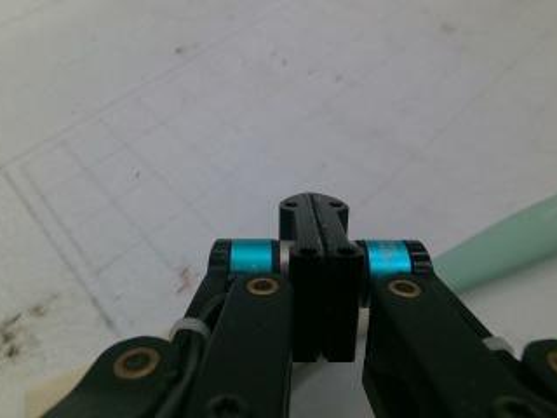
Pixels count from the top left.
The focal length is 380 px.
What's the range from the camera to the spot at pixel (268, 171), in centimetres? It's roughly 15 cm from the lens.
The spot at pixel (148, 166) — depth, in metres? 0.16 m or so.
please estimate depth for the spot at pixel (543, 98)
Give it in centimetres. The spot at pixel (543, 98) sits about 17 cm away.
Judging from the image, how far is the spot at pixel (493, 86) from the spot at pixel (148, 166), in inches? That's roughly 6 in.
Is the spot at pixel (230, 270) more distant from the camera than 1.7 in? Yes.
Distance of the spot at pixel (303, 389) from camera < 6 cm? No.
